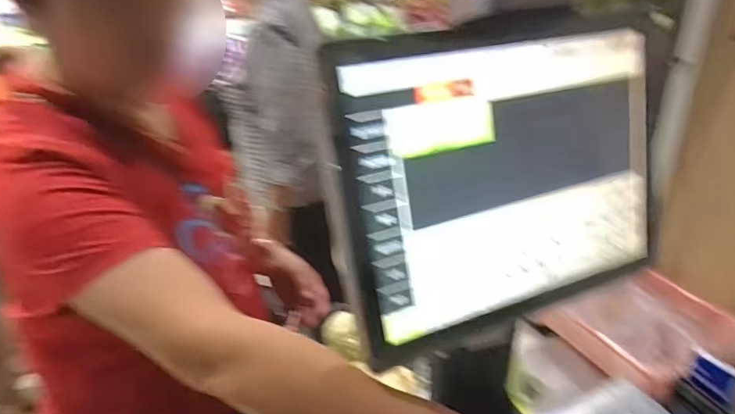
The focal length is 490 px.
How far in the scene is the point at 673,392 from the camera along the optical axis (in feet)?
2.243

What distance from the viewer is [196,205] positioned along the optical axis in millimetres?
717

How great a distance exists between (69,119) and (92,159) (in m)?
0.105

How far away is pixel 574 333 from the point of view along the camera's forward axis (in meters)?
0.853

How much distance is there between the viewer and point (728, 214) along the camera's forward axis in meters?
0.878

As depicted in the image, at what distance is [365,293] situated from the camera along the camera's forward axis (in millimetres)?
402

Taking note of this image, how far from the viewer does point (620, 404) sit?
0.597 metres

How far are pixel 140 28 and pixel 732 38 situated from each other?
85.6 centimetres

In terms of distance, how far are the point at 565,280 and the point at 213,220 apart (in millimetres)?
497

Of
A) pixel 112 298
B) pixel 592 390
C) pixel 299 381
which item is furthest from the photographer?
pixel 592 390

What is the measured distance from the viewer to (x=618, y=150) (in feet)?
1.638

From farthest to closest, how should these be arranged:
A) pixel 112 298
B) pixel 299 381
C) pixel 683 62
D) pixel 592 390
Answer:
pixel 683 62, pixel 592 390, pixel 112 298, pixel 299 381

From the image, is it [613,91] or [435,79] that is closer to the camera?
[435,79]

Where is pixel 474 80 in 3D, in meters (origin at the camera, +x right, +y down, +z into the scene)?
(0.093, -0.110, 0.419)

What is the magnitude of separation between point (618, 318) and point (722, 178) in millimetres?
342

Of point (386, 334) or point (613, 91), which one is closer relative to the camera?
point (386, 334)

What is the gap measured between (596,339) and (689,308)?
0.671 feet

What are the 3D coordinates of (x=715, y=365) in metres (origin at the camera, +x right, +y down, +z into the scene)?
(0.490, 0.222, 0.648)

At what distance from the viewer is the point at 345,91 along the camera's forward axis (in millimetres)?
368

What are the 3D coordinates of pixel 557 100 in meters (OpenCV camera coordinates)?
(0.190, -0.106, 0.477)

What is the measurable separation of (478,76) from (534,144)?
0.372ft

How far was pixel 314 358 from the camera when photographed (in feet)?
1.310
